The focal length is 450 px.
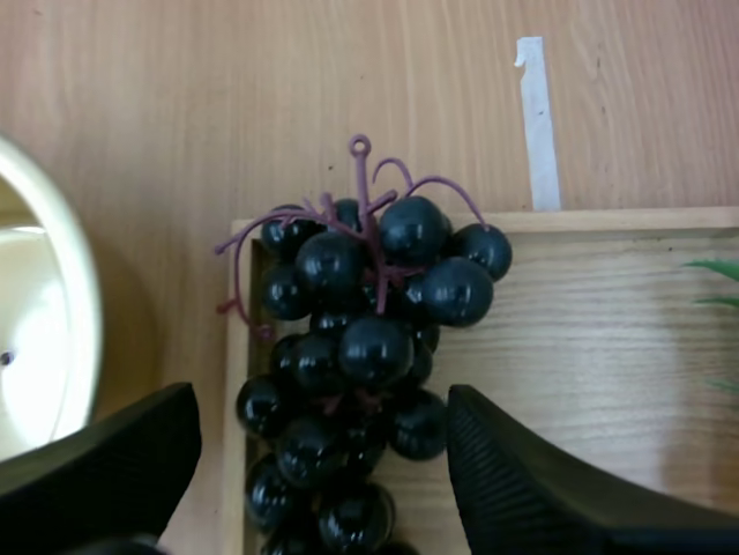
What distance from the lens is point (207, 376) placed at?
19.0 centimetres

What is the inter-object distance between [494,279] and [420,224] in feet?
0.101

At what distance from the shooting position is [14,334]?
0.196 metres

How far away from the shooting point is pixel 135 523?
0.288 ft

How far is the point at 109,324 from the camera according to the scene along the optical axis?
19.6cm

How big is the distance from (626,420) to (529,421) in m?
0.036

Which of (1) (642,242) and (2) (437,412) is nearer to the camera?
(2) (437,412)

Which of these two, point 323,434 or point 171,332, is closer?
point 323,434

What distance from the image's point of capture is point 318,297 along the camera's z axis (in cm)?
14.2

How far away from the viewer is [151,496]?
9.4cm

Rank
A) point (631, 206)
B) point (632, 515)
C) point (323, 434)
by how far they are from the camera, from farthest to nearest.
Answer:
point (631, 206), point (323, 434), point (632, 515)

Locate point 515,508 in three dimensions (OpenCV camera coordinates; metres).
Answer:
(0.023, 0.037, 0.073)

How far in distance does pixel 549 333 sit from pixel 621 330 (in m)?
0.028

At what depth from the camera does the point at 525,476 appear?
69 mm

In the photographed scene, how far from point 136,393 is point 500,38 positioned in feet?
0.746

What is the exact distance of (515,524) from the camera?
7.2 cm

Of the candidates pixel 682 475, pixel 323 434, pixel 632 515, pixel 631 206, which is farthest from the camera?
pixel 631 206

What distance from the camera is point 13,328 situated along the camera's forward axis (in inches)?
7.73

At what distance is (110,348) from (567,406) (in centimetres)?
19.2

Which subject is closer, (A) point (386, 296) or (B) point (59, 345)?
(A) point (386, 296)

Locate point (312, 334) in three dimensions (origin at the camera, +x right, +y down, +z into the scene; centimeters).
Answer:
(-1.9, 1.6, 13.9)

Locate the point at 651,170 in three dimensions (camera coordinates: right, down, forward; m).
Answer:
(0.120, -0.048, 0.192)

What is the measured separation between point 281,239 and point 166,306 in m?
0.077
